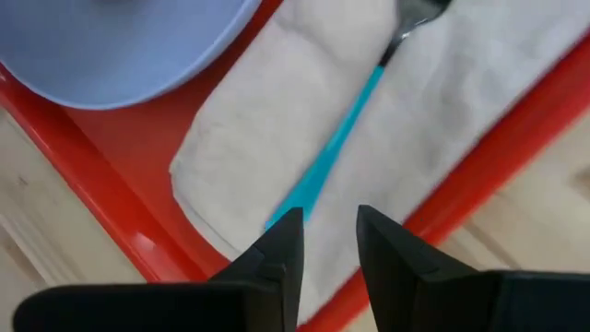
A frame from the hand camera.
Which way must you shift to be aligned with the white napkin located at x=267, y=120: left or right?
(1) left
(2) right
(1) left
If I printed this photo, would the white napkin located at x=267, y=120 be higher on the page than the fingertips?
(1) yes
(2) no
(1) yes
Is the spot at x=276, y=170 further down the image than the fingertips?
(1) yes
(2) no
(2) no
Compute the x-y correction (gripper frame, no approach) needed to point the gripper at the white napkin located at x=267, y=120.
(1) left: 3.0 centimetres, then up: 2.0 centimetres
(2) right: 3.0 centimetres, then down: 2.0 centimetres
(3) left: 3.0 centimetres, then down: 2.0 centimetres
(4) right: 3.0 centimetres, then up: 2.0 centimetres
(1) left: 3.0 centimetres, then up: 2.0 centimetres
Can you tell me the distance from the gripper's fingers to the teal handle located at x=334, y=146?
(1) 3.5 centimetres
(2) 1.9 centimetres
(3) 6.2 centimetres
(3) 6.2 centimetres
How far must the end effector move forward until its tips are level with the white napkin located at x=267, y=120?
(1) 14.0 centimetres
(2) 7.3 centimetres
(2) 7.3 centimetres
